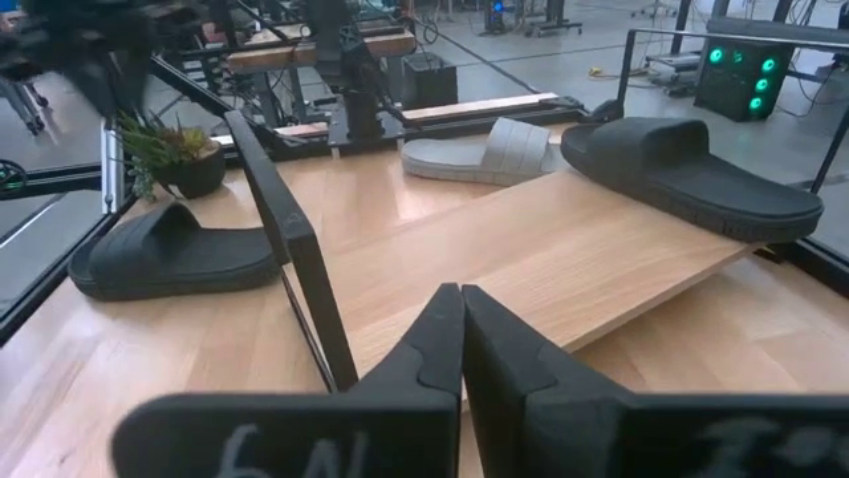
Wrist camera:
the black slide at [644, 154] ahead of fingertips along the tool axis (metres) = 0.289
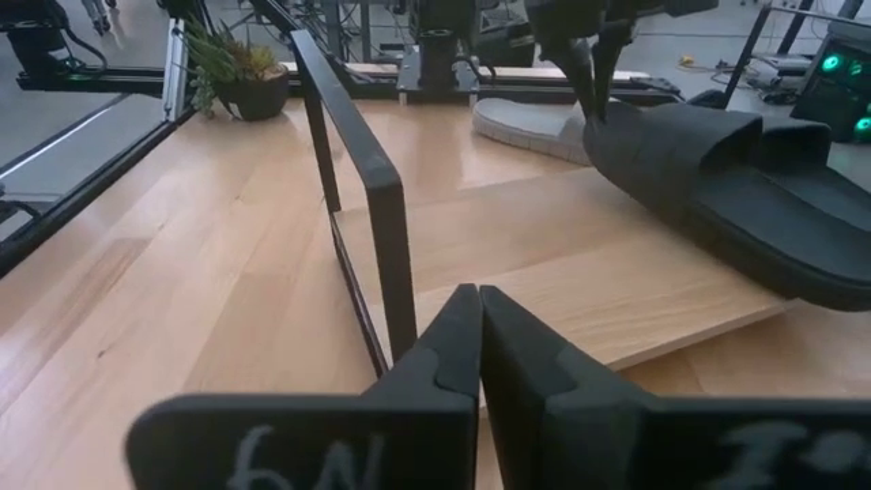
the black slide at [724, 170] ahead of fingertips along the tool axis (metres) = 0.228
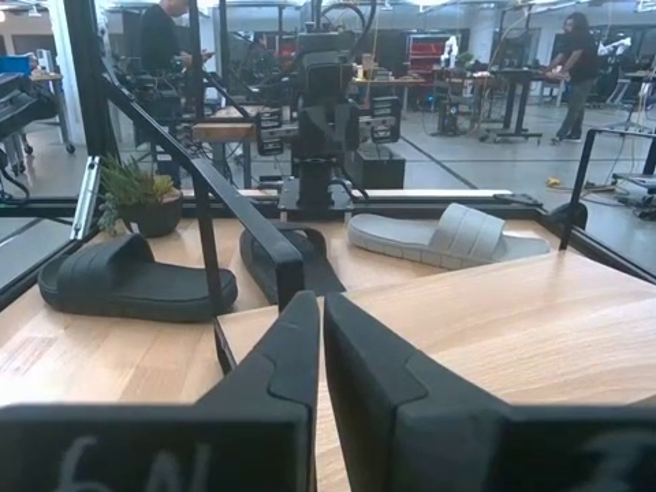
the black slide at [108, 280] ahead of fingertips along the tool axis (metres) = 0.317
